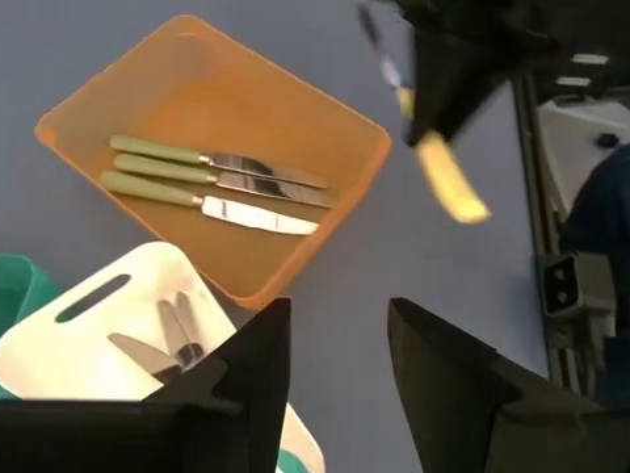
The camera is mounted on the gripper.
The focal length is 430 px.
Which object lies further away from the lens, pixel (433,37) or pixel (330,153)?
pixel (330,153)
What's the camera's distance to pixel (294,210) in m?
0.396
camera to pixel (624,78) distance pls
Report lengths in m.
0.690
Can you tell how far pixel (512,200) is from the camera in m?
0.406
